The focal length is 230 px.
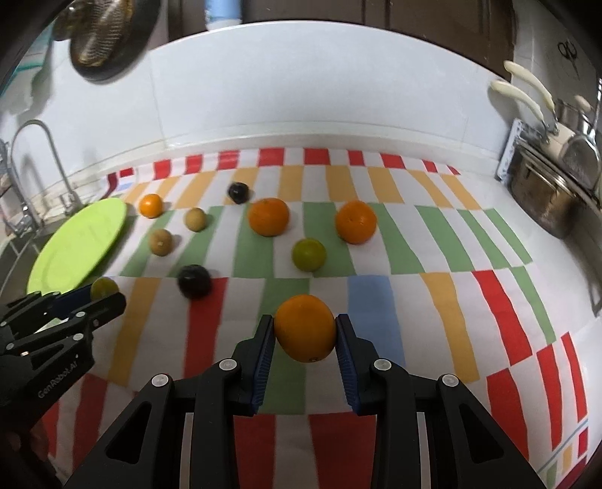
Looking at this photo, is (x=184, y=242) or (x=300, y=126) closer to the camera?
(x=184, y=242)

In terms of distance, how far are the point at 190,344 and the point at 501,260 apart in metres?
0.339

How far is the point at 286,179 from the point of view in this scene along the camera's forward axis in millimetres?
315

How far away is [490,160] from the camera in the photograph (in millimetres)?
364

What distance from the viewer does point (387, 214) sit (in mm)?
263

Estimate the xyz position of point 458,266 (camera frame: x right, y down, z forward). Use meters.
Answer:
(0.161, 0.008, 0.205)

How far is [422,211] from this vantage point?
27.0 cm

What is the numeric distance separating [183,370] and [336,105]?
1.339ft

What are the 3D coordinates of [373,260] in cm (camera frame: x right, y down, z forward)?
(6.5, 0.1, 21.1)

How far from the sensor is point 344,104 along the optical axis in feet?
1.051

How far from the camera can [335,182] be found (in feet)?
1.017

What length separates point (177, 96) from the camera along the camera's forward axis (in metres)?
0.277

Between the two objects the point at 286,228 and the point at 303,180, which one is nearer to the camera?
the point at 286,228

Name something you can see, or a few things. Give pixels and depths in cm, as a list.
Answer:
- striped cloth (451,245): 22.8 cm
- orange (306,327): 10.1 cm
- green fruit (309,255): 19.0 cm

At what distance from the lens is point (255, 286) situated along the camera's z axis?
0.190 metres

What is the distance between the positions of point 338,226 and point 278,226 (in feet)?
0.186

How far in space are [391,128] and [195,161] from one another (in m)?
0.357

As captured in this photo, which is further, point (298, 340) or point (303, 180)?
point (303, 180)
